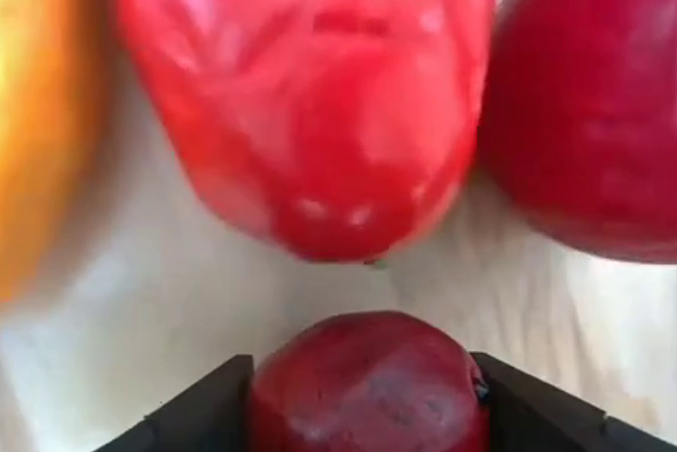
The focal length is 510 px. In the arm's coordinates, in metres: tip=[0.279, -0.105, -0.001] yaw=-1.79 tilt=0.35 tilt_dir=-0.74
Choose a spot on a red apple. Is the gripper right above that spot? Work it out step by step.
Red apple: pixel (654, 128)
Spot straight below the gripper: (364, 378)
Error right in the image: about 0.039 m
Error up in the image: about 0.047 m
Image right, in the arm's axes = (cos(yaw), sin(yaw)) = (cos(-1.79), sin(-1.79)) = (-0.217, -0.976)
Image up, in the arm's axes = (-sin(yaw), cos(yaw)) = (0.976, -0.217)
Move = error right * image right + error up * image up = 0.039 * (-0.217, -0.976) + 0.047 * (0.976, -0.217) = (0.037, -0.048) m
New position = tip + move = (0.279, -0.105) + (0.037, -0.048) = (0.316, -0.153) m
Length of the move = sqrt(0.037^2 + (-0.048)^2) = 0.061 m
Lined up (within 0.02 m)? 0.061 >= 0.02, so no
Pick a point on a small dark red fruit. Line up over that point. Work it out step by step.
Small dark red fruit: pixel (367, 433)
Spot straight below the gripper: (364, 378)
Error right in the image: about -0.005 m
Error up in the image: about -0.003 m
Image right, in the arm's axes = (cos(yaw), sin(yaw)) = (cos(-1.79), sin(-1.79)) = (-0.217, -0.976)
Image up, in the arm's axes = (-sin(yaw), cos(yaw)) = (0.976, -0.217)
Move = error right * image right + error up * image up = -0.005 * (-0.217, -0.976) + (-0.003) * (0.976, -0.217) = (-0.002, 0.006) m
New position = tip + move = (0.279, -0.105) + (-0.002, 0.006) = (0.277, -0.099) m
Length of the move = sqrt((-0.002)^2 + 0.006^2) = 0.006 m
Already lined up (within 0.02 m)? 0.006 < 0.02, so yes
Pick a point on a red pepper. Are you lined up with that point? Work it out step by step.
Red pepper: pixel (314, 117)
Spot straight below the gripper: (364, 378)
Error right in the image: about -0.016 m
Error up in the image: about 0.046 m
Image right, in the arm's axes = (cos(yaw), sin(yaw)) = (cos(-1.79), sin(-1.79)) = (-0.217, -0.976)
Image up, in the arm's axes = (-sin(yaw), cos(yaw)) = (0.976, -0.217)
Move = error right * image right + error up * image up = -0.016 * (-0.217, -0.976) + 0.046 * (0.976, -0.217) = (0.048, 0.006) m
New position = tip + move = (0.279, -0.105) + (0.048, 0.006) = (0.327, -0.099) m
Length of the move = sqrt(0.048^2 + 0.006^2) = 0.048 m
Lined up (within 0.02 m)? 0.048 >= 0.02, so no
